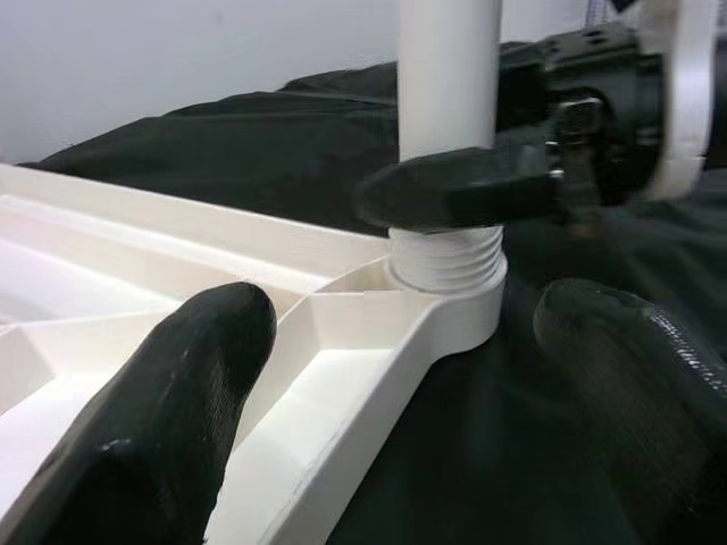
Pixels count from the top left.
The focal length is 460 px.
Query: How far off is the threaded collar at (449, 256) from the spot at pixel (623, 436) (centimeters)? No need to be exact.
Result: Looks like 11 cm.
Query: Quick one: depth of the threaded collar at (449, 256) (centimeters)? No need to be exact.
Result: 18 cm from the camera.
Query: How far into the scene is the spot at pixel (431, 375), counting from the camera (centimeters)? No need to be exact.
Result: It's 21 cm away.
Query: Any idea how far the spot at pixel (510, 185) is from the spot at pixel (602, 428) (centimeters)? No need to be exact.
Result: It's about 8 cm.
